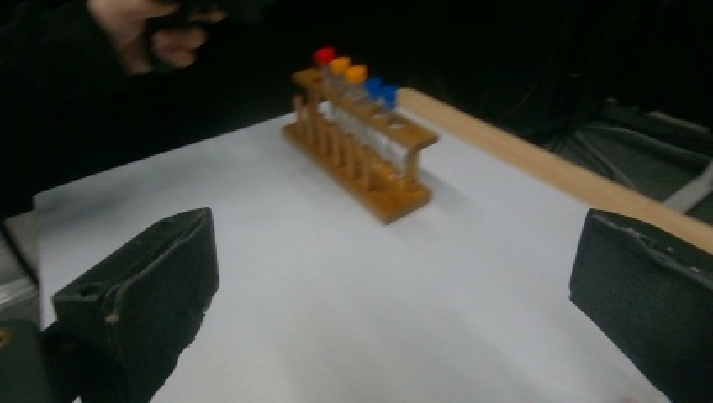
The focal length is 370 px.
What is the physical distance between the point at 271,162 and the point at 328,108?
0.169m

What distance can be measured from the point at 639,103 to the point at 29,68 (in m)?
2.295

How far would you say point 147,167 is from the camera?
19.00 inches

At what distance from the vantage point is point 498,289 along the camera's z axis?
31.9 cm

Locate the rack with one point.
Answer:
[362, 143]

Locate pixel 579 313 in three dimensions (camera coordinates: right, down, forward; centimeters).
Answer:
(18.4, 9.2, 29.8)

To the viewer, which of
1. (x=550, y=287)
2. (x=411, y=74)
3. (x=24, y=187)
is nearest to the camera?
(x=550, y=287)

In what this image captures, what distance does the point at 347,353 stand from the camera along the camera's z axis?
278mm

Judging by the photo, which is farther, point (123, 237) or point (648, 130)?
point (648, 130)

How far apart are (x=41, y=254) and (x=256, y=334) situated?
0.838 feet

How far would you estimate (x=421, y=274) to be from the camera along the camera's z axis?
0.334 meters

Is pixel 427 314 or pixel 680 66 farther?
pixel 680 66

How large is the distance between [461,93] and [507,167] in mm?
1206

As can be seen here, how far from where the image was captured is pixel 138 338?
6.1cm

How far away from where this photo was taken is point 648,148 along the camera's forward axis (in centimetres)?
158.3

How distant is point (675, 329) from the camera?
2.54 inches

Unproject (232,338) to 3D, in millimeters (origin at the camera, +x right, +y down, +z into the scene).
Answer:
(-98, 109, 291)

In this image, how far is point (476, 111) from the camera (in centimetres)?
157.0
